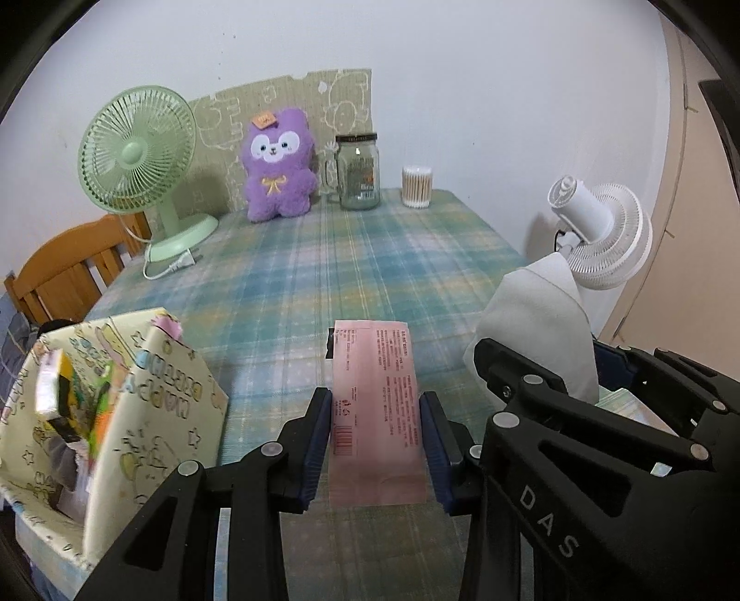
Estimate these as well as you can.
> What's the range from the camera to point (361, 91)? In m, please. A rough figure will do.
0.42
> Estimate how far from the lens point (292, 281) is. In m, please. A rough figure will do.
0.32
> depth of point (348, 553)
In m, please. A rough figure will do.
0.12
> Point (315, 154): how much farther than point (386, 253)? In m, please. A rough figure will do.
0.14
